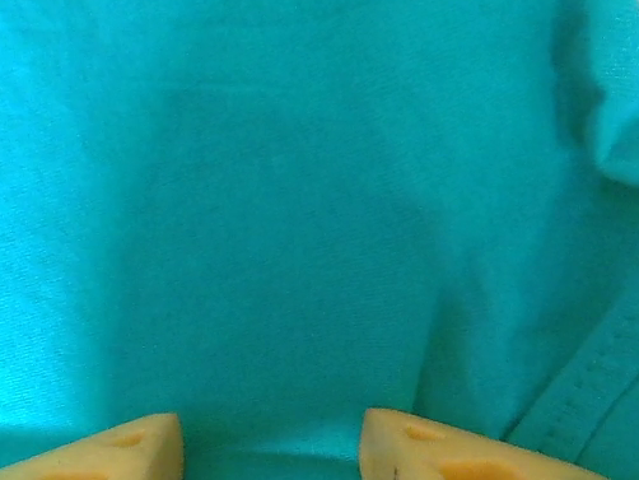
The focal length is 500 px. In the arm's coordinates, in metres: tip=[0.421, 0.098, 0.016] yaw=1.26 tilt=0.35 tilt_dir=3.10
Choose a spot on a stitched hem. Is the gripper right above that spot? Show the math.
Stitched hem: pixel (591, 372)
Spot straight below the gripper: (275, 431)
Offset right in the picture: about 0.058 m
Offset up in the picture: about 0.012 m
Picture right, in the arm's axes = (cos(yaw), sin(yaw)) = (cos(1.26), sin(1.26)) = (0.306, 0.952)
Picture up, in the arm's axes = (-sin(yaw), cos(yaw)) = (-0.952, 0.306)
Move = offset right * picture right + offset up * picture up = 0.058 * (0.306, 0.952) + 0.012 * (-0.952, 0.306) = (0.006, 0.059) m
Target = tip + move = (0.421, 0.098) + (0.006, 0.059) = (0.427, 0.157) m
Distance to move = sqrt(0.006^2 + 0.059^2) = 0.059 m
Lined up (within 0.02 m)? 0.059 >= 0.02, so no
